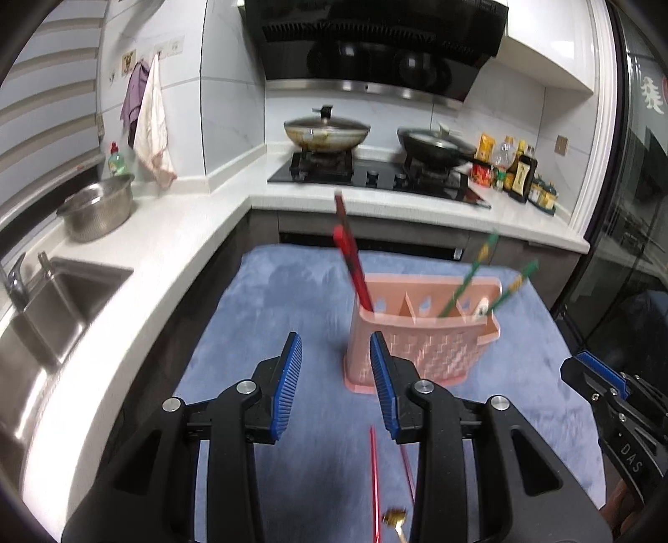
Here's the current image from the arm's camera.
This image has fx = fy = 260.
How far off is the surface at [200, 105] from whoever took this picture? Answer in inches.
About 20.8 inches

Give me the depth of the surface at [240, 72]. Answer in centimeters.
About 68.1 centimeters

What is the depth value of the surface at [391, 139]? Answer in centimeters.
About 108.8 centimeters

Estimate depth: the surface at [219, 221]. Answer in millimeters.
About 540 millimeters

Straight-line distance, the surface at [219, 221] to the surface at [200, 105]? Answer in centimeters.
About 35.6 centimeters

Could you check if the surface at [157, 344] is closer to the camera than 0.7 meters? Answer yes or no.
Yes

